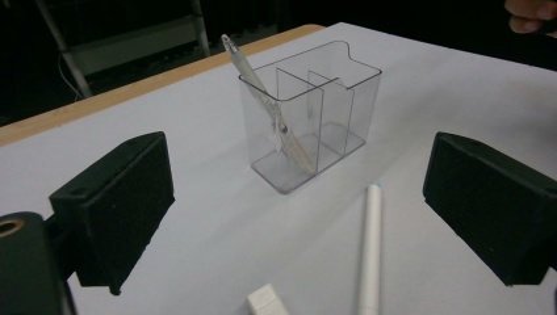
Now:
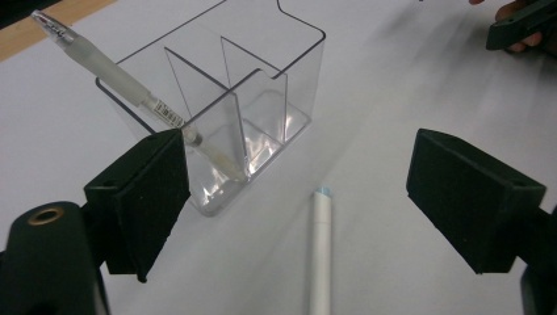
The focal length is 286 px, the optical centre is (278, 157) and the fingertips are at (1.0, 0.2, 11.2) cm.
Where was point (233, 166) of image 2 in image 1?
[306, 158]
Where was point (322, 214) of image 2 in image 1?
[375, 198]
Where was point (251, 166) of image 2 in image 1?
[318, 165]
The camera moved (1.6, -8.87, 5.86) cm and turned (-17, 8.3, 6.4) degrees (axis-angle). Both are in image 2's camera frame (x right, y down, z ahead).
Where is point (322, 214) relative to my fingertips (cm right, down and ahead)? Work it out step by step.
Same point in image 1: (375, 198)
Lens distortion: small
Without the rotation = (375, 198) rotated by (17, -8.3, -6.4) degrees = (330, 104)
Parallax in y = 104 − 214 = -110 px
Pixels from centre = 104 − 157 = -53 px
Depth = (focal length × move down − pixels from centre × move ahead) ÷ parallax = (286 × (-8.87) − (-53) × 5.86) ÷ (-110) = (-2536.82 − (-310.58)) ÷ (-110) = -2226.24 ÷ (-110) = 20.2 cm
Right of the camera = (x − centre x) × depth ÷ focal length = (322 − 278) × 20.2 ÷ 286 = 3.1 cm
Down from the camera = (y − centre y) × depth ÷ focal length = (214 − 157) × 20.2 ÷ 286 = 4.0 cm
Offset = (right, down, depth) − fingertips = (3.1, 4.0, 20.2) − (1.0, 0.2, 11.2) = (2.1, 3.8, 9.0) cm
Between the fingers? no
